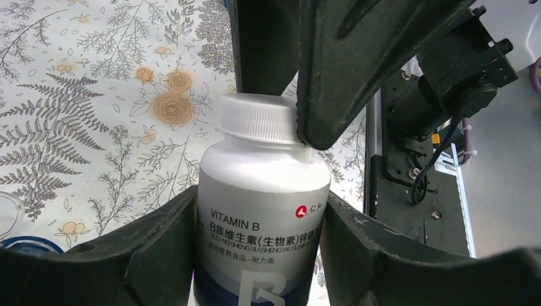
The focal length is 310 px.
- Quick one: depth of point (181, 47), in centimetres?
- Point (181, 47) sits about 38.5 cm away.
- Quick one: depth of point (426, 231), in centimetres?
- Point (426, 231) sits about 34.9 cm away.
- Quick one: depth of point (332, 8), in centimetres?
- Point (332, 8) sits about 8.3 cm away.
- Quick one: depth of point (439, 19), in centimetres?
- Point (439, 19) sits about 9.4 cm away.
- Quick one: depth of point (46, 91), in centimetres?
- Point (46, 91) sits about 30.4 cm away.
